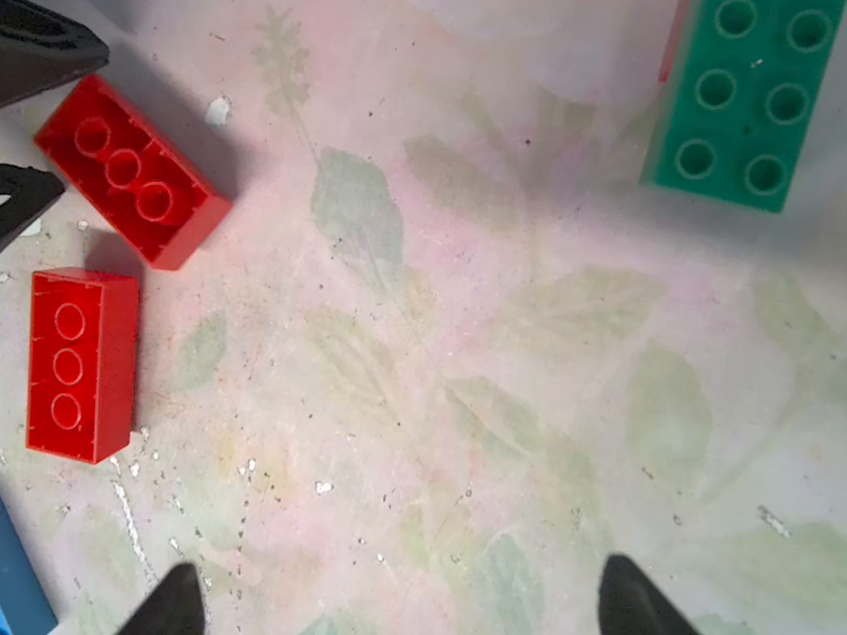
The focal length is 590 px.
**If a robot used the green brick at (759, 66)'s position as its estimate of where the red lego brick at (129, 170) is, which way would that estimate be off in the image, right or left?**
right

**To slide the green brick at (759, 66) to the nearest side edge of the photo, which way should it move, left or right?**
right

